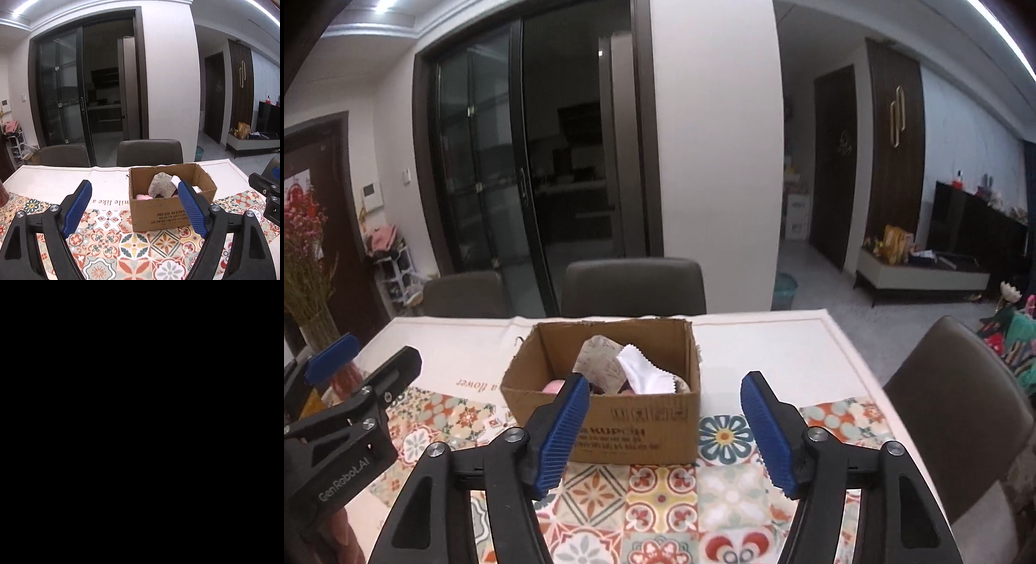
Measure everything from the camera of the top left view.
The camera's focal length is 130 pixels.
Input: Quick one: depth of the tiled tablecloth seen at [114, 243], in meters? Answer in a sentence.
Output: Seen from the camera, the tiled tablecloth seen at [114, 243] lies at a depth of 0.293 meters.
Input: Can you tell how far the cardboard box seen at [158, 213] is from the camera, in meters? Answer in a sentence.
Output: The cardboard box seen at [158, 213] lies at roughly 0.298 meters from the camera.
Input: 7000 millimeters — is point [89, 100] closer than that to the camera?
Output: Yes
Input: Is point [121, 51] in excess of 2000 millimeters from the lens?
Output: No
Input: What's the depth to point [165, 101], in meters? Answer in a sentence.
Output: Relative to the camera, point [165, 101] sits at a depth of 1.347 meters.
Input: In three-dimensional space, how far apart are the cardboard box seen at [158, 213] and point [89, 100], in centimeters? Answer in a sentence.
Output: The vector from the cardboard box seen at [158, 213] to point [89, 100] has a length of 368.1 centimeters.
